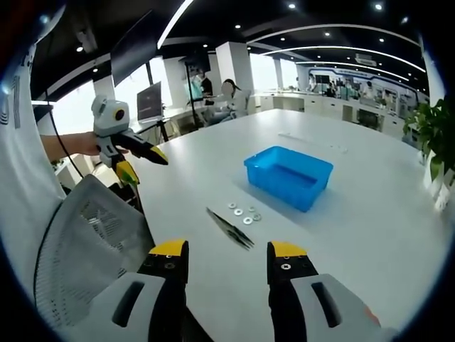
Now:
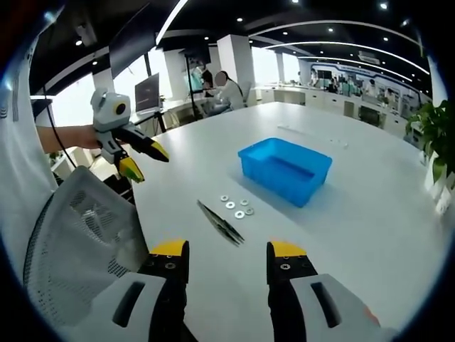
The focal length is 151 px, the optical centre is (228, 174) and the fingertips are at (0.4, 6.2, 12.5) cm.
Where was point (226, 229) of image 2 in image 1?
[237, 234]
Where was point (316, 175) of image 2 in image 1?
[318, 181]
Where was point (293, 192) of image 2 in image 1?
[297, 197]
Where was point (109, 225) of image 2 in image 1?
[115, 231]
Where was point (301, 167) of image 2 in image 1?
[304, 173]
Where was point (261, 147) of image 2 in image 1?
[265, 156]
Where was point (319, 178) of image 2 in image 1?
[321, 184]
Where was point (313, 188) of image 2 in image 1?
[315, 193]
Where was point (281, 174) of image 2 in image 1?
[285, 181]
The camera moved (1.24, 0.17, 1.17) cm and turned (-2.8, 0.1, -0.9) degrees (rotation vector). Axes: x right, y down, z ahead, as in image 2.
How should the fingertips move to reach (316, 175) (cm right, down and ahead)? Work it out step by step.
Match in image 1: (318, 181)
Lens distortion: too large to triangulate
Depth ~ 21.3 cm
Right of the camera ~ 14.1 cm
Down from the camera ~ 0.1 cm
Offset = (right, down, depth) - fingertips = (14.1, 0.1, 21.3) - (0.4, 6.2, 12.5) = (13.7, -6.1, 8.8) cm
Between the fingers? no
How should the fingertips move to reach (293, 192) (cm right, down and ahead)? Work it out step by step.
Match in image 1: (297, 197)
Lens distortion: small
With the camera's turn undone = (297, 197) rotated by (2.8, -0.1, 0.9) degrees = (296, 191)
Disparity in x = 296 - 293 = 3 px, too small to triangulate
Depth ~ 22.8 cm
Right of the camera ~ 10.6 cm
Down from the camera ~ 2.8 cm
Offset = (right, down, depth) - fingertips = (10.6, 2.8, 22.8) - (0.4, 6.2, 12.5) = (10.2, -3.4, 10.3) cm
Between the fingers? no
